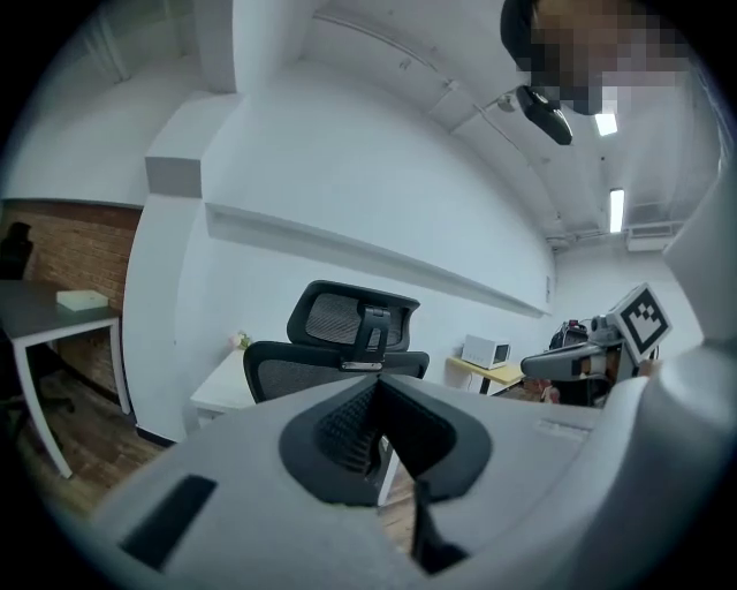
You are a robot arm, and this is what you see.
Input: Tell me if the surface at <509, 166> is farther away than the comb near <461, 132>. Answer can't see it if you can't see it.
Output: can't see it
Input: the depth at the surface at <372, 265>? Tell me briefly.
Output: The surface at <372, 265> sits 114.9 cm from the camera.
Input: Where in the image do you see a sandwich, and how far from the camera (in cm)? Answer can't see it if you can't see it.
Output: can't see it
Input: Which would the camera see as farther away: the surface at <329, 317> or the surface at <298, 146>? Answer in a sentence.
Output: Ranking the surface at <329, 317> and the surface at <298, 146> by depth, the farther comes out as the surface at <298, 146>.
